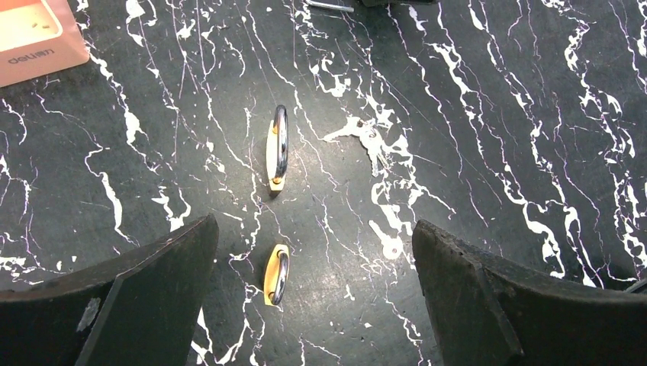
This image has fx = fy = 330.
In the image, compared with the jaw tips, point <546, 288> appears lower.
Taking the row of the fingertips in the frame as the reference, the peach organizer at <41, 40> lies above it.
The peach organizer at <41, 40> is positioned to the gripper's left.
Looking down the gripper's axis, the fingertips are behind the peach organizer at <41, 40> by 15.6 centimeters.
